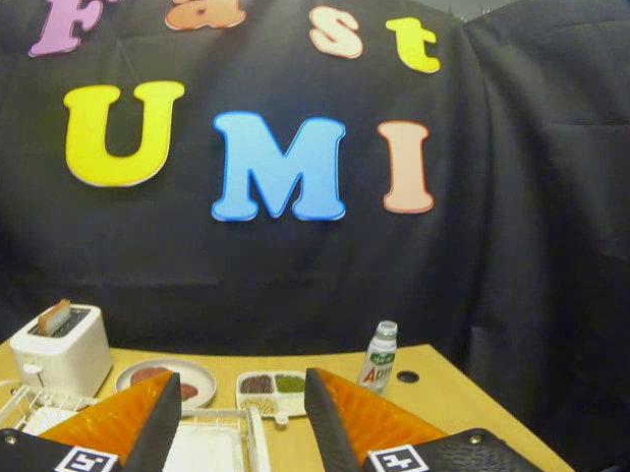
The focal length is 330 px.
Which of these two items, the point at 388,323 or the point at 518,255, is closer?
the point at 388,323

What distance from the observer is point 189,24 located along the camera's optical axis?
2.359 feet

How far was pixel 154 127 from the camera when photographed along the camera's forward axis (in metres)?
0.716

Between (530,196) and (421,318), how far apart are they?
1.849ft

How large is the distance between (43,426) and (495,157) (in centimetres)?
140.2

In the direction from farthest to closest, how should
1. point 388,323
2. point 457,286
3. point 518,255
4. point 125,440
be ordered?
1. point 457,286
2. point 518,255
3. point 388,323
4. point 125,440

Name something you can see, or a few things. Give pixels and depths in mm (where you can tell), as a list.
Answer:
- small white bottle (379, 357): 526 mm
- small divided white dish (270, 390): 568 mm
- round light plate (204, 387): 558 mm
- white toaster (62, 349): 373 mm
- wooden worktop (454, 405): 547 mm
- white wire dish rack (21, 405)

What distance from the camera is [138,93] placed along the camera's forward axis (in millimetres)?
695

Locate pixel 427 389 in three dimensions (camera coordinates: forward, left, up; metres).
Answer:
(0.619, -0.259, -0.366)

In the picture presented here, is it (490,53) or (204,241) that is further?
(490,53)

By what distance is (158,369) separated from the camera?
1.897 feet

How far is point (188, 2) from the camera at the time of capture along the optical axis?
0.708 meters

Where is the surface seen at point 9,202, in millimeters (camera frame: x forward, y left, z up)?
(579, 762, 108)

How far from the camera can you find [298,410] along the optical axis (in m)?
0.511

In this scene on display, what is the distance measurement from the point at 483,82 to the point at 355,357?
1.131 meters

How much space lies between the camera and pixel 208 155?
0.768 metres

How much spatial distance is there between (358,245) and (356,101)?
0.476 meters

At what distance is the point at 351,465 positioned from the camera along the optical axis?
2.67 inches
